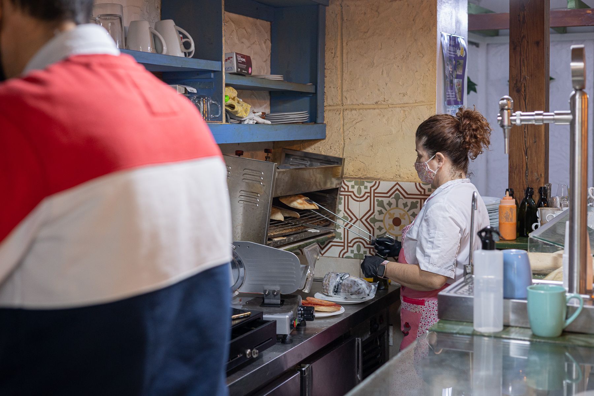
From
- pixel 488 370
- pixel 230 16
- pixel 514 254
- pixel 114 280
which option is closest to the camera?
pixel 114 280

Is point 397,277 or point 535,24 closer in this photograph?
point 397,277

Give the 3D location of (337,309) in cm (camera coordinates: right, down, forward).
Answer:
(20, 56, 310)

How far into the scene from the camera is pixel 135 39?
106 inches

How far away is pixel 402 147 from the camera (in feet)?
12.6

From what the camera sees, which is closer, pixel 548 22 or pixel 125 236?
pixel 125 236

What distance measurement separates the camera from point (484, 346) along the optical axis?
1.65m

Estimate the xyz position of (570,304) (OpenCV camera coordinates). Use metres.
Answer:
(0.76, 0.29, 1.71)

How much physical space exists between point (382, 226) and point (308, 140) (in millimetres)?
787

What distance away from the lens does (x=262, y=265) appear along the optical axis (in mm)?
2896

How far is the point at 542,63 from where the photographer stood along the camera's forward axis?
4168 mm

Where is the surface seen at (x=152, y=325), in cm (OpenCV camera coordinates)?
(-22, 20, 95)

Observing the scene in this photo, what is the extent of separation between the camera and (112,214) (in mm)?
883

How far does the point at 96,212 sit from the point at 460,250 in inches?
89.3

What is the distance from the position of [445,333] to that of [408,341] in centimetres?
131

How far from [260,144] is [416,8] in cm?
129

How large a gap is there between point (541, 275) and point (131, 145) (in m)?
1.78

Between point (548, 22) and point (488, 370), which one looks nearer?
point (488, 370)

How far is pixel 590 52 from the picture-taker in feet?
28.1

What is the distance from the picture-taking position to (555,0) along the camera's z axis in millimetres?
8047

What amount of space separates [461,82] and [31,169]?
3663mm

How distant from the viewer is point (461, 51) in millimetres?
4074

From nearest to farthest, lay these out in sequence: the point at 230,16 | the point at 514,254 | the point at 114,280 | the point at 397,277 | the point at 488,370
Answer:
1. the point at 114,280
2. the point at 488,370
3. the point at 514,254
4. the point at 397,277
5. the point at 230,16
